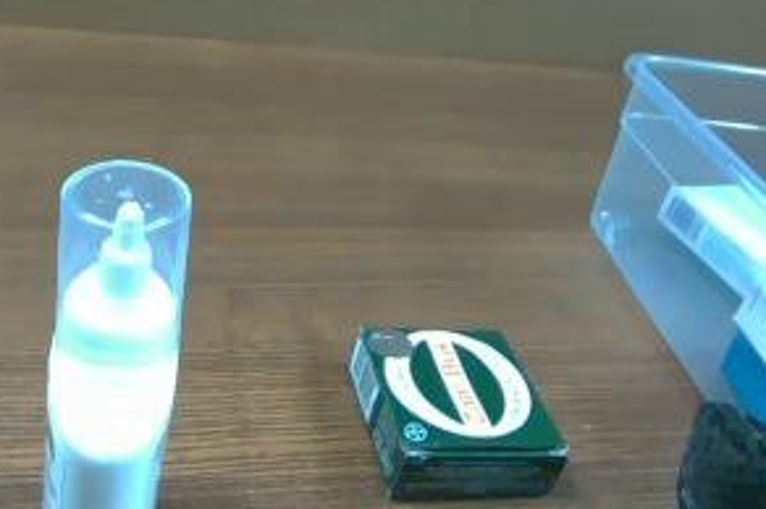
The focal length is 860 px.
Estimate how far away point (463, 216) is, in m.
0.475
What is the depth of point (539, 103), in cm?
62.5
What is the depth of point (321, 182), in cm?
48.2
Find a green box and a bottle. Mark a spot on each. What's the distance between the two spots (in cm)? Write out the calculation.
Green box: at (457, 410), depth ~ 31.0 cm
Bottle: at (116, 392), depth ~ 18.2 cm
Gap in the image plane ~ 10.9 cm
Depth gap = 31.0 - 18.2 = 12.8 cm
Straight-line distance = sqrt(gap in the image plane**2 + depth gap**2) = sqrt(10.9**2 + 12.8**2) = 16.8 cm
